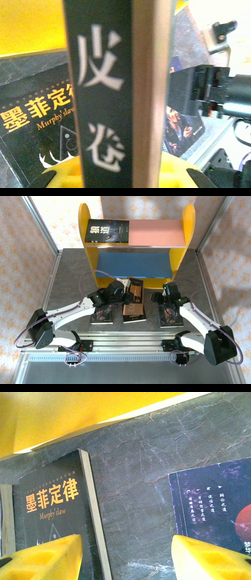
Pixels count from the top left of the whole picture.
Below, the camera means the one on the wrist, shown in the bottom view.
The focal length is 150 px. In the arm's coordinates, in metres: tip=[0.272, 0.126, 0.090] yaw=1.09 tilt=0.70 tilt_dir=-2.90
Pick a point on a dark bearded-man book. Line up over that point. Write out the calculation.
Dark bearded-man book: pixel (216, 501)
Where the gripper would land: (162, 521)
Gap right in the image ≈ 0.049 m
Gap up in the image ≈ 0.023 m
Image right, in the arm's axes = (cos(yaw), sin(yaw)) = (cos(1.09), sin(1.09)) = (0.462, 0.887)
Image up, in the arm's axes = (-sin(yaw), cos(yaw)) = (-0.887, 0.462)
Move = gap right × image right + gap up × image up = 0.049 × (0.462, 0.887) + 0.023 × (-0.887, 0.462) = (0.002, 0.054) m
Target = tip + move = (0.272, 0.126) + (0.002, 0.054) = (0.274, 0.180) m
Length of the move = √(0.002² + 0.054²) = 0.054 m
Lined up already (within 0.02 m)? 0.054 ≥ 0.02, so no
